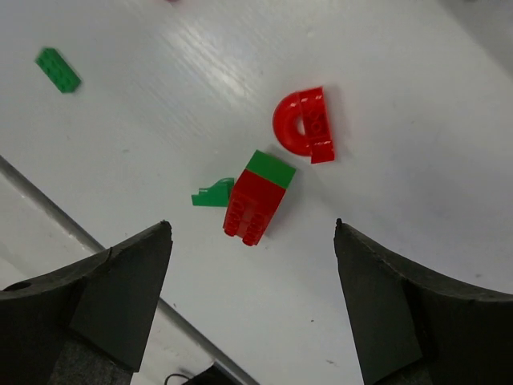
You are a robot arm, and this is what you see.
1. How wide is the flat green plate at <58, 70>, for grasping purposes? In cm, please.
1.8 centimeters
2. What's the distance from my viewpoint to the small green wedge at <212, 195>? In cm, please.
24.7 centimeters
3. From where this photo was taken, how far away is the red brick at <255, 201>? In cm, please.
20.3 centimeters
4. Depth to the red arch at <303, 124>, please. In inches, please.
8.5 inches
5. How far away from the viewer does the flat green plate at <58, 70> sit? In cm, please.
24.4 centimeters
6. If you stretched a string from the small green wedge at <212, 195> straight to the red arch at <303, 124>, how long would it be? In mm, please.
89 millimeters
